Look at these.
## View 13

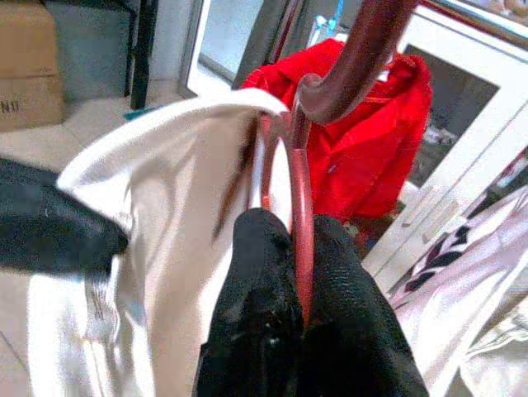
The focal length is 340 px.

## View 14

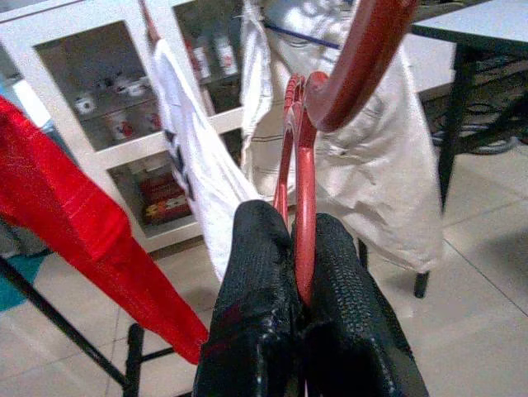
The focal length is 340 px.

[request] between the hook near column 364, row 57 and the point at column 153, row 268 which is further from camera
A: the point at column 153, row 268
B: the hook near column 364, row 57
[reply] A
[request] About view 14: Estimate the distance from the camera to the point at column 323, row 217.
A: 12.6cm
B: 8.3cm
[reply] B
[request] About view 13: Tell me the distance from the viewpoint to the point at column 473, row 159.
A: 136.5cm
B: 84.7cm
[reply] B
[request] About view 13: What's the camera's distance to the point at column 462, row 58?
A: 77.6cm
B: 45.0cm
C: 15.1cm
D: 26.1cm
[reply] A
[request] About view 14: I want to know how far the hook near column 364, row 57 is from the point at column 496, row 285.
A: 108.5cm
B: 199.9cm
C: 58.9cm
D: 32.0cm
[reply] A
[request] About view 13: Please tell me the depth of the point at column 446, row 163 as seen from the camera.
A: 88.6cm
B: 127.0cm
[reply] A
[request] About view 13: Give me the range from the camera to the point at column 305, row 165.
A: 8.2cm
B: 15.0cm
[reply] A
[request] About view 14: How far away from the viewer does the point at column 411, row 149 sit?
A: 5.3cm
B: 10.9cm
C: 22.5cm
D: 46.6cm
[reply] D
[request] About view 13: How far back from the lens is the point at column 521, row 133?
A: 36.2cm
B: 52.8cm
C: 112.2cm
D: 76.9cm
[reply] D
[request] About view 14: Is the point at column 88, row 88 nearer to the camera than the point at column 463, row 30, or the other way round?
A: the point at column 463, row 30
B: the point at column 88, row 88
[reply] A
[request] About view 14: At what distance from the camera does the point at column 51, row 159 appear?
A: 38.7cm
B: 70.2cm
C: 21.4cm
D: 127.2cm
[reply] A
